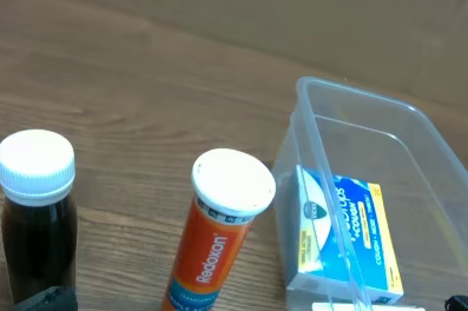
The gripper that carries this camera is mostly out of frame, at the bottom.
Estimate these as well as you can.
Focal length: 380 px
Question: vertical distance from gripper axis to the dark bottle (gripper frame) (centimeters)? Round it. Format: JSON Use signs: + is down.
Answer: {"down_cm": -1}

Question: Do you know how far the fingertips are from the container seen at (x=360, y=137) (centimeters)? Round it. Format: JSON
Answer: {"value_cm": 30}

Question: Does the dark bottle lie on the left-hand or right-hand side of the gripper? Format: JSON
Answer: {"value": "left"}

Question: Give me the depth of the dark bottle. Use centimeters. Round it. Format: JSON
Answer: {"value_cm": 16}

